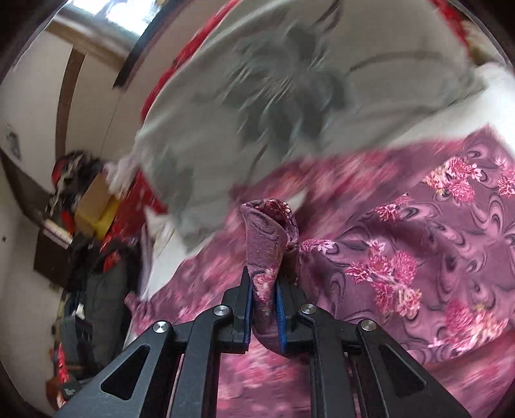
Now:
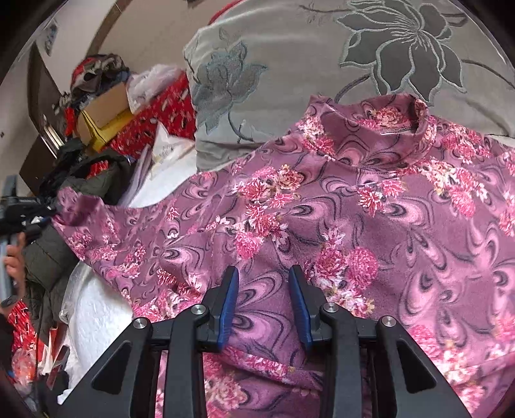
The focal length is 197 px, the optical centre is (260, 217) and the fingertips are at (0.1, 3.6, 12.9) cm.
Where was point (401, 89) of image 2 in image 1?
[294, 147]
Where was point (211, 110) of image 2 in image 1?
[175, 206]
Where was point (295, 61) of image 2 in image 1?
[209, 158]
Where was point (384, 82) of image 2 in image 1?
[281, 142]
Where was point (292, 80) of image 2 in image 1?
[214, 175]
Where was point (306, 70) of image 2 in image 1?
[219, 162]
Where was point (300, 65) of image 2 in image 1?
[213, 161]
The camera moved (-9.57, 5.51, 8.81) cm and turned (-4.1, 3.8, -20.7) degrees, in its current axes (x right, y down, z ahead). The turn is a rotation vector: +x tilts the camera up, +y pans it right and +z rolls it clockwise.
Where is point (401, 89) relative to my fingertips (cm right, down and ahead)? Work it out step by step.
In image 1: (294, 147)
Lens distortion: too large to triangulate
Estimated depth ≈ 13.9 cm
Right of the camera ≈ 15.5 cm
Down from the camera ≈ -14.2 cm
Offset = (right, down, depth) − fingertips = (15.5, -14.2, 13.9) − (0.1, 3.6, 12.9) = (15.4, -17.8, 1.0) cm
If I closed now, would that point be between the fingertips? no
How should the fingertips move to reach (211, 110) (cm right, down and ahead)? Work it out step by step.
In image 1: (175, 206)
Lens distortion: too large to triangulate
Estimated depth ≈ 26.3 cm
Right of the camera ≈ -7.4 cm
Down from the camera ≈ -16.5 cm
Offset = (right, down, depth) − fingertips = (-7.4, -16.5, 26.3) − (0.1, 3.6, 12.9) = (-7.5, -20.1, 13.4) cm
If I closed now, would that point be between the fingertips? no
